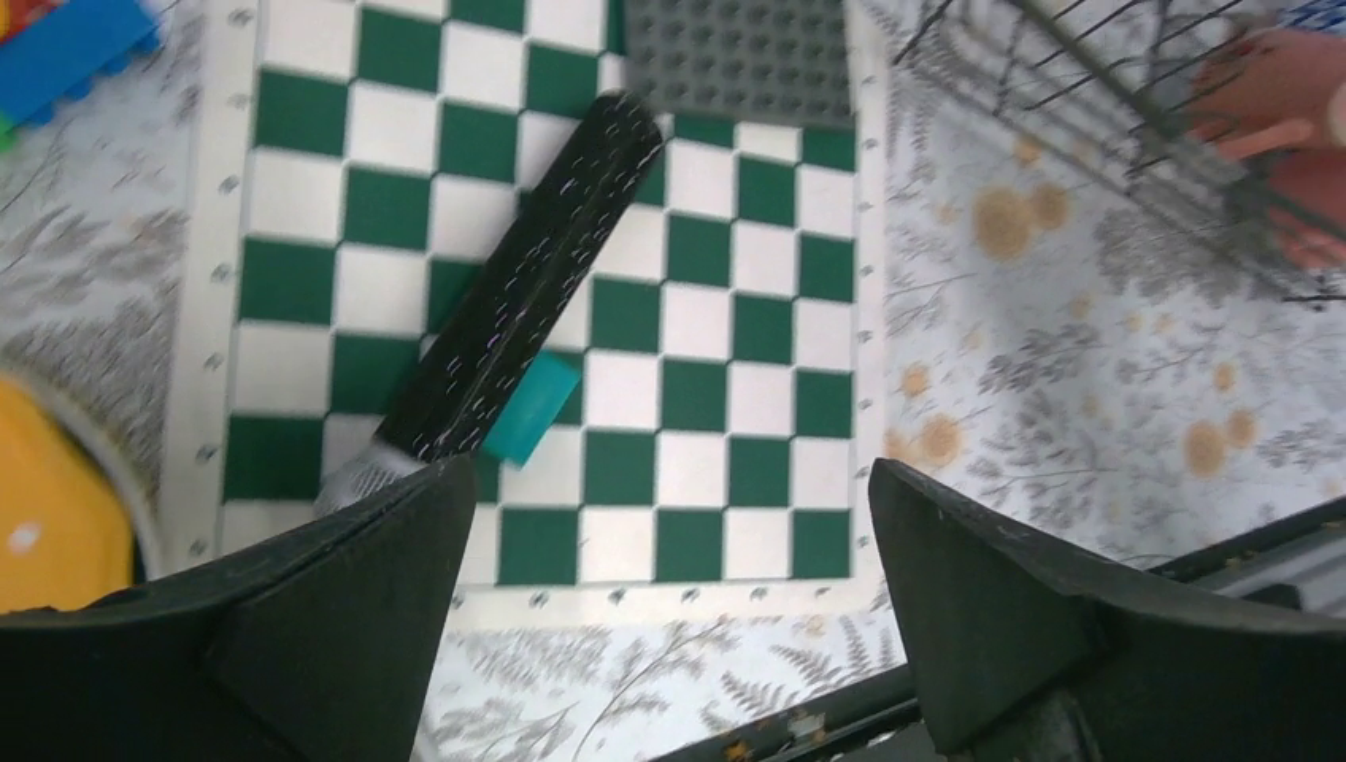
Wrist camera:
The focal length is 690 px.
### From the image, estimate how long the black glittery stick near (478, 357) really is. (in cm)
Best guess, 18.0cm.

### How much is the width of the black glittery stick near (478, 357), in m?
Looks like 0.036m.

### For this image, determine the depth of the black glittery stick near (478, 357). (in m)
Somewhere near 0.274m.

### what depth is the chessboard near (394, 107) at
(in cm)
Around 30.5cm.

